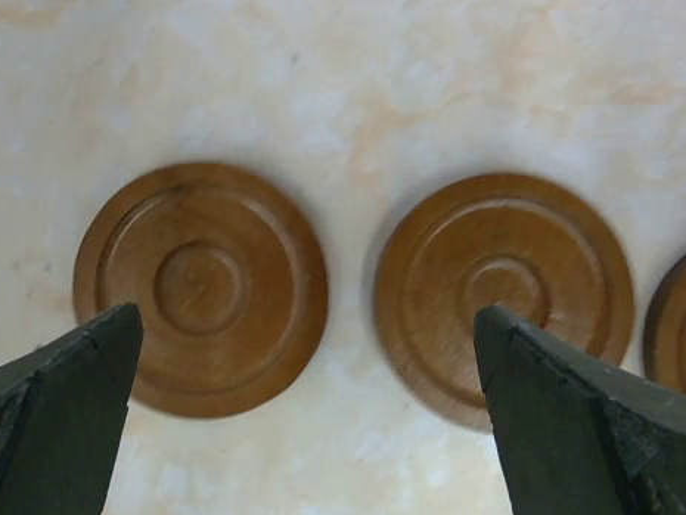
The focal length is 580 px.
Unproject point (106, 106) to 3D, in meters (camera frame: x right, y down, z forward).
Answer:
(-0.105, -0.067, 0.248)

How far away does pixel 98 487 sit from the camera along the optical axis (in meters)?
0.119

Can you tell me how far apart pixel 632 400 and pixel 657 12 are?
0.235 metres

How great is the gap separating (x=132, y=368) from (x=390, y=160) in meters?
0.152

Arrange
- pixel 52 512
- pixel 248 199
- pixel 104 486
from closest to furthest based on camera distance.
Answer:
pixel 52 512
pixel 104 486
pixel 248 199

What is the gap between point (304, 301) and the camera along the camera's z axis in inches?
9.63

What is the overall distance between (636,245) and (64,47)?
0.268 meters

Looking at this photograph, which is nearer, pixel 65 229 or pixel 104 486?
pixel 104 486

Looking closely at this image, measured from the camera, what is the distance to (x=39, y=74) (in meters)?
0.247

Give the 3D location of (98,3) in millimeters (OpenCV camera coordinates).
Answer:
(-110, -114, 248)

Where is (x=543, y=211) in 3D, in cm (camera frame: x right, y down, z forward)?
(8.4, -1.9, 24.7)

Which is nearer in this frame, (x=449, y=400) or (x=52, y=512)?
(x=52, y=512)

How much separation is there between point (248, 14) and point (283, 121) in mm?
51

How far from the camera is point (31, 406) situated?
0.295 ft

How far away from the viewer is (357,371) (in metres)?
0.255

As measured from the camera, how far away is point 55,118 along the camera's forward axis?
0.811 ft

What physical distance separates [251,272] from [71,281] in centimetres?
8.1

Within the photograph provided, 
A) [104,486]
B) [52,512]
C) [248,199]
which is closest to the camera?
[52,512]

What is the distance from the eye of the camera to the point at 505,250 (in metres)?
0.248

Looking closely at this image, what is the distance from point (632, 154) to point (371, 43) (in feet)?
0.409

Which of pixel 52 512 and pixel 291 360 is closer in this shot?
pixel 52 512

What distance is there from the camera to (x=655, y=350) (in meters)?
0.250

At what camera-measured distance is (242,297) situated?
0.805 feet
